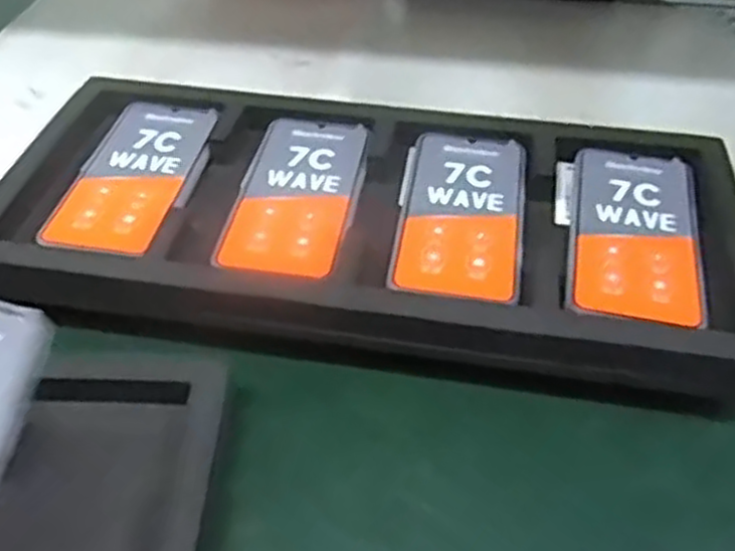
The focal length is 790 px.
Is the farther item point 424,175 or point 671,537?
point 424,175

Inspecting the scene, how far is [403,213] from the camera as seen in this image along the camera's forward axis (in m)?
0.51

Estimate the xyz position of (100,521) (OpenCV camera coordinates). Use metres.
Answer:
(-0.130, 0.119, 0.378)

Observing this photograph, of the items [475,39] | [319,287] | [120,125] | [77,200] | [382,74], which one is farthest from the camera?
[475,39]

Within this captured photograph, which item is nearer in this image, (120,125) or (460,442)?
(460,442)

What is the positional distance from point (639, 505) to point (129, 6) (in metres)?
0.65

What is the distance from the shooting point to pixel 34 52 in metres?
0.70

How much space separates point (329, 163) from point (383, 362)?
0.546ft

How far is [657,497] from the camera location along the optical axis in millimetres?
406

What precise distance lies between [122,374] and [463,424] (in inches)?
7.41

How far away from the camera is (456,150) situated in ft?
1.84

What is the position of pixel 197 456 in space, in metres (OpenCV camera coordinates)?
(-0.086, 0.092, 0.395)

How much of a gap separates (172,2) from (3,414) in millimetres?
601

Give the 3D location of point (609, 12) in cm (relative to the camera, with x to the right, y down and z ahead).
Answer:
(25.1, -27.3, 82.2)

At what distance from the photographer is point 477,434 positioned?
43.0 centimetres

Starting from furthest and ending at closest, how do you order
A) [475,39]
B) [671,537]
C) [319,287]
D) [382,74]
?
1. [475,39]
2. [382,74]
3. [319,287]
4. [671,537]

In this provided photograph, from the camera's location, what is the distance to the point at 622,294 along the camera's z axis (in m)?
0.47

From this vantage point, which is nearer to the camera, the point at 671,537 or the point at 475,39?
the point at 671,537

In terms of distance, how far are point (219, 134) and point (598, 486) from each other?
0.35m

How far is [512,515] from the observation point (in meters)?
0.40

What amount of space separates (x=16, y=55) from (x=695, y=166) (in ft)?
1.88

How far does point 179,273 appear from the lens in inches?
17.93

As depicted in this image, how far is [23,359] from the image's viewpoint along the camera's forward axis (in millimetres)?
344
